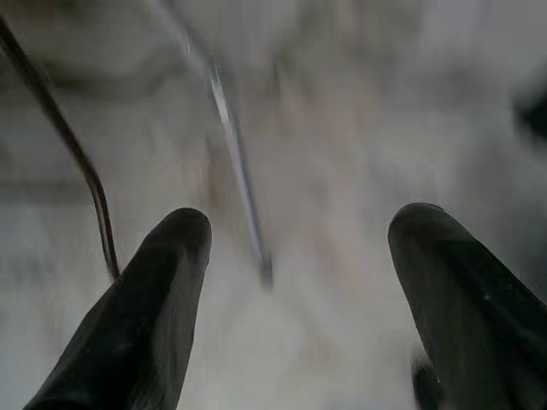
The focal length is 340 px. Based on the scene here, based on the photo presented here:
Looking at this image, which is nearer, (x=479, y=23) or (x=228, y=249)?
(x=228, y=249)

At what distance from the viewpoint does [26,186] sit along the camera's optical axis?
89.0 cm

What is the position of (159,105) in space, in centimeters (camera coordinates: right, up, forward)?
(-29.6, 25.9, 87.3)

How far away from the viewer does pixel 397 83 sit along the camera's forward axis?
0.813m

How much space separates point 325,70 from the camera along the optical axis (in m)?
0.830

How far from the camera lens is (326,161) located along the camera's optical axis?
781 mm

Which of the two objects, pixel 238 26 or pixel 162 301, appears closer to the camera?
pixel 162 301

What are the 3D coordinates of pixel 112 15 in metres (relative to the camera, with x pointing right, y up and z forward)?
(-0.476, 0.557, 0.991)

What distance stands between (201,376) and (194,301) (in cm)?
66.3

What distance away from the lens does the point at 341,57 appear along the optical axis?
83.2 cm

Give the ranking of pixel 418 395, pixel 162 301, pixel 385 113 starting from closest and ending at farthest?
pixel 162 301, pixel 418 395, pixel 385 113

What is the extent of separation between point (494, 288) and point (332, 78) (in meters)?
0.832

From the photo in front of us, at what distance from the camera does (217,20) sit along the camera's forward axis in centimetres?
91.0

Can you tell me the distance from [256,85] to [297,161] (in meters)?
0.222

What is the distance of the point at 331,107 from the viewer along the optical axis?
810mm

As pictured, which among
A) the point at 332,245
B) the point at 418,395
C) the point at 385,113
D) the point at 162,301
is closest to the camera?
the point at 162,301

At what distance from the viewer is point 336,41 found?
2.766 feet

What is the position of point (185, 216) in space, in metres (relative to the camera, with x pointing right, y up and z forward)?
(-0.025, -0.003, 0.098)

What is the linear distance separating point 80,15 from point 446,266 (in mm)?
1268

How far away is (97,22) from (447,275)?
1.211 meters

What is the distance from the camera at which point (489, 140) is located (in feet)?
2.606

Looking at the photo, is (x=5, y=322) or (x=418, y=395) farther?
(x=5, y=322)

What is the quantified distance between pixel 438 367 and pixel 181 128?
2.768 feet
